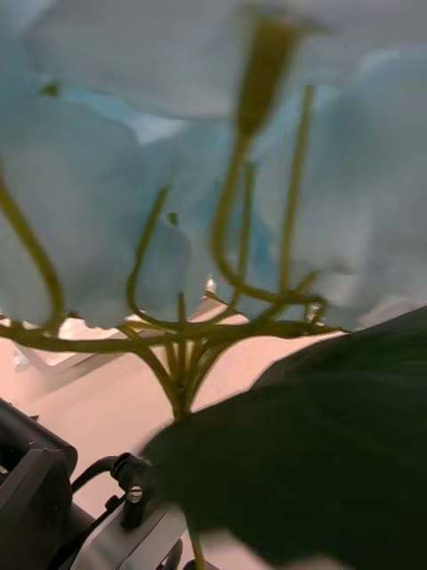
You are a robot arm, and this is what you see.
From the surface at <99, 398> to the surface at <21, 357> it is 221 mm.
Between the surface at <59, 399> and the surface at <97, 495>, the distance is 182 mm.
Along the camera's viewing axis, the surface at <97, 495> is 449 mm out.
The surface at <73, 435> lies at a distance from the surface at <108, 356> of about 133 mm.
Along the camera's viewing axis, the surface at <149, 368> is 560 mm out.
